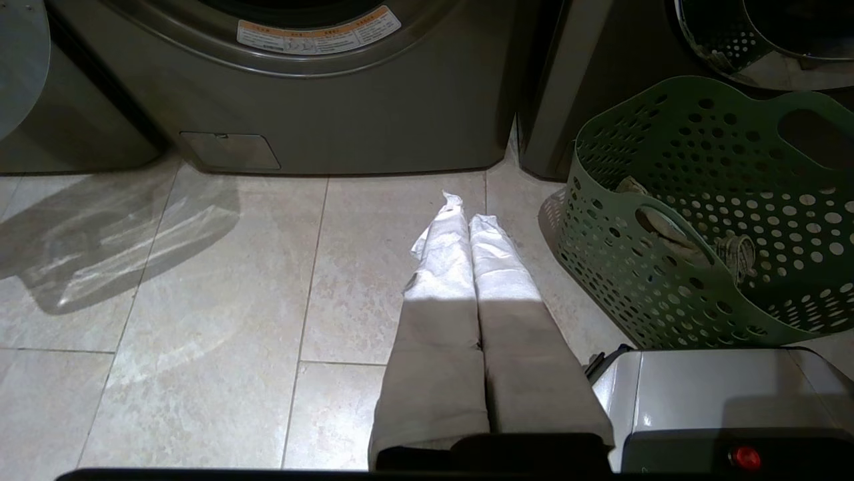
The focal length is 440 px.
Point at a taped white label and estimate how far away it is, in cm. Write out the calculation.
Position in the image: (369, 29)
Endpoints: (238, 41), (400, 25)
Apparent size = sqrt((400 - 238)^2 + (41 - 25)^2) = 163 px
Physical size: about 23.2 cm
Depth = focal length * physical size / apparent size = 440 * 23.2 / 163 = 62.6 cm
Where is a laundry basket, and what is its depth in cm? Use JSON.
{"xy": [686, 137], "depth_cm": 69.8}
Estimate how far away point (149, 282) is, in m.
0.823
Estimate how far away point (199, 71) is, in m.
0.643
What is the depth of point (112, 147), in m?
0.839
